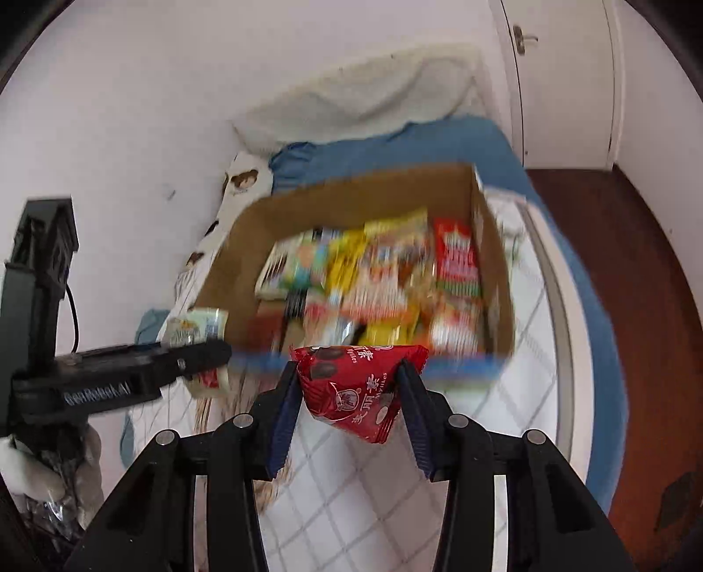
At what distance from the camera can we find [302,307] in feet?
1.11

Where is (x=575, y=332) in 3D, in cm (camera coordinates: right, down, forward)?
(24.2, 3.7, 21.6)

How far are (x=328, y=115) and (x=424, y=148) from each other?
24.93 inches

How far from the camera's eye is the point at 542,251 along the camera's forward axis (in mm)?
293

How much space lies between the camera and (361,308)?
0.29 metres

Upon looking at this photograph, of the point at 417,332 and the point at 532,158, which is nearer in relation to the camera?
the point at 417,332

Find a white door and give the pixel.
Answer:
(567,79)

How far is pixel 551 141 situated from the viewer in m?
1.20

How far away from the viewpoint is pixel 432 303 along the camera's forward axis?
263 millimetres

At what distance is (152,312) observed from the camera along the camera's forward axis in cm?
96.3

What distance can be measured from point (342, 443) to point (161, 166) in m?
1.45

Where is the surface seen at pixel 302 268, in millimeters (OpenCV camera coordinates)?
(-58, -37, 332)

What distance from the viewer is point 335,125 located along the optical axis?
4.472 ft

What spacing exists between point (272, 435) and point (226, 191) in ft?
5.05

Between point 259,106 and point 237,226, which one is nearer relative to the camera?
point 237,226

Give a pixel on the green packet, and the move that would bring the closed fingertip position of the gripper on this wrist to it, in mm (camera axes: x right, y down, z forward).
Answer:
(197,330), offset (-106, -15, 36)

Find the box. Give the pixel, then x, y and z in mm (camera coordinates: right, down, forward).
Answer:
[233,268], at (-169, -43, 368)

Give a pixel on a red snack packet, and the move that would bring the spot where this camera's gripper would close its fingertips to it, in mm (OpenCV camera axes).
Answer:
[356,395], offset (2, 4, -21)

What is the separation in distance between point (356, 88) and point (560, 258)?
143.3 centimetres

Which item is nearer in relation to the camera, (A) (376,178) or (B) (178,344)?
(B) (178,344)

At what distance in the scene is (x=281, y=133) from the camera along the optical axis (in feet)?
4.74
